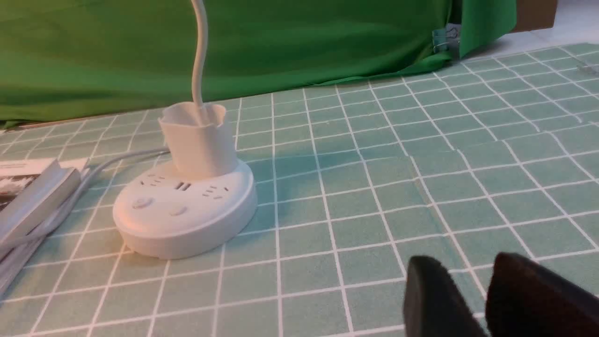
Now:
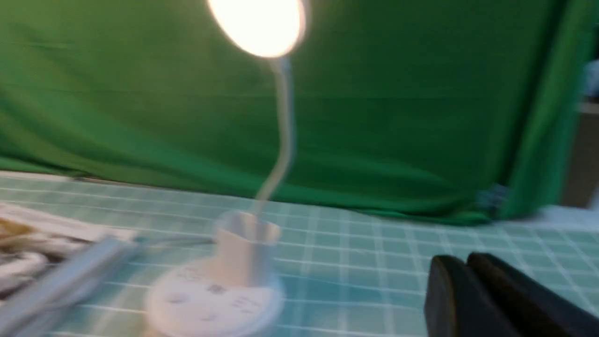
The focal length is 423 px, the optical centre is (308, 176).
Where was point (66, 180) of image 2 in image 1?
[4, 133]
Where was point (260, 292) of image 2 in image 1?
[228, 177]
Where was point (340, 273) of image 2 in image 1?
[310, 146]
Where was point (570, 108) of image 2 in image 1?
out of view
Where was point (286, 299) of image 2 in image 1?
[260, 181]
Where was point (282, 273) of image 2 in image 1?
[250, 159]
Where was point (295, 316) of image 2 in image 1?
[273, 194]
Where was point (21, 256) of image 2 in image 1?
out of view
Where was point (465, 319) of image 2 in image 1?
on the gripper
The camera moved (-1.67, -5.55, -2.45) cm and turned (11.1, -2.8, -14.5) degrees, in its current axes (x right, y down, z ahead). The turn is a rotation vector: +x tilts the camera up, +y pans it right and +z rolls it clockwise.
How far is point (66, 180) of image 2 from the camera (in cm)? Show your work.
Same point in image 1: (4, 133)
Lens distortion: small
Corrected for the turn = (4, 133) rotated by (-11.1, 2.8, 14.5) degrees = (48, 146)
Parallax in y = 146 − 180 = -34 px
Pixels from centre = 146 − 176 = -30 px
Depth = (focal length × move down − pixels from centre × move ahead) / parallax = (423 × (-5.55) − (-30) × (-2.45)) / (-34) = (-2347.65 − 73.5) / (-34) = -2421.15 / (-34) = 71.2 cm
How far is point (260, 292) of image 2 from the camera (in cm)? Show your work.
Same point in image 1: (228, 177)
Lens distortion: small
Corrected for the turn = (228, 177) rotated by (-11.1, 2.8, 14.5) degrees = (240, 241)
Parallax in y = 241 − 292 = -51 px
Pixels from centre = 241 − 176 = 65 px
Depth = (focal length × move down − pixels from centre × move ahead) / parallax = (423 × (-5.55) − 65 × (-2.45)) / (-51) = (-2347.65 − (-159.25)) / (-51) = -2188.4 / (-51) = 42.9 cm
